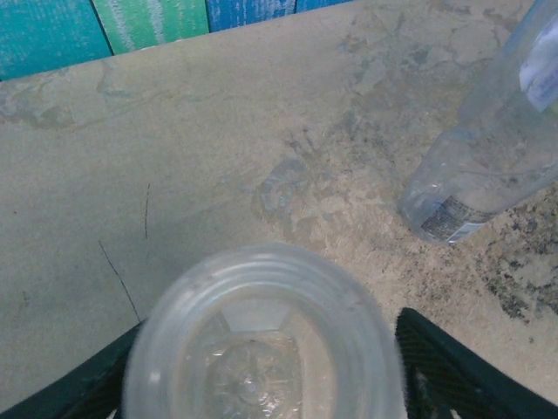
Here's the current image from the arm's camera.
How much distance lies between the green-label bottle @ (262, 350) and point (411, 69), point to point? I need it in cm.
About 30.0 centimeters apart.
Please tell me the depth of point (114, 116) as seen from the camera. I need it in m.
Maybe 0.265 meters.
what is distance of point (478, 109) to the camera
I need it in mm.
Approximately 156 millimeters.
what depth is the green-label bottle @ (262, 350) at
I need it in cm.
Approximately 10.5 centimeters.
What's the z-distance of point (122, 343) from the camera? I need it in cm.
I'd estimate 7.3 centimeters.
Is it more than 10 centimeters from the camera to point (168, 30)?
yes
